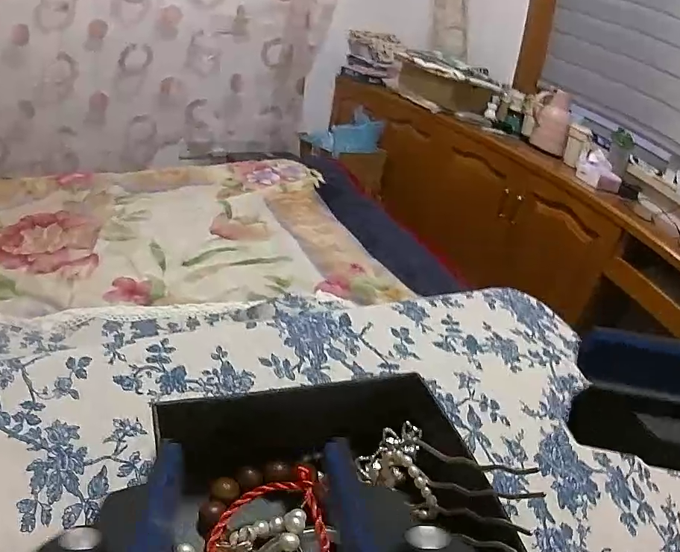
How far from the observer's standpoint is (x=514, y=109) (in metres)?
1.719

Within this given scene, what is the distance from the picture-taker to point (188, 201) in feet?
3.662

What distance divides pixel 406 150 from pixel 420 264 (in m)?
0.913

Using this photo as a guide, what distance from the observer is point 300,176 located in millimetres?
1357

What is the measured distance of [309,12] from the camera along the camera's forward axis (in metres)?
1.865

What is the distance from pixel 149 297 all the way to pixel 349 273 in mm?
405

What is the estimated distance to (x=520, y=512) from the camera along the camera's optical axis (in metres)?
0.227

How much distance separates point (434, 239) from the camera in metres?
1.773

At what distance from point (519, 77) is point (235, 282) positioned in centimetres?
161.6

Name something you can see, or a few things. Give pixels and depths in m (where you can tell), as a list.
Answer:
- dark hair comb (422, 485): 0.189 m
- red cord bracelet (262, 522)
- wooden dresser (515, 202): 1.439 m
- floral quilt (106, 247): 0.871 m
- black jewelry box (299, 418): 0.202 m

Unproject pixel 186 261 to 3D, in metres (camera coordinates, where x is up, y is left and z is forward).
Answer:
(0.032, 0.308, 0.890)

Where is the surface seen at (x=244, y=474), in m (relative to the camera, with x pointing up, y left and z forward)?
(-0.093, 0.043, 0.198)

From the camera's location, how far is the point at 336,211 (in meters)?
1.231

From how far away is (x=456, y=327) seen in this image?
0.375 metres

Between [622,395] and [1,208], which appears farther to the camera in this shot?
[1,208]

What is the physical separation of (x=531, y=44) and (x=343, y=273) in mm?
1505

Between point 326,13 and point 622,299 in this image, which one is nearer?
point 622,299
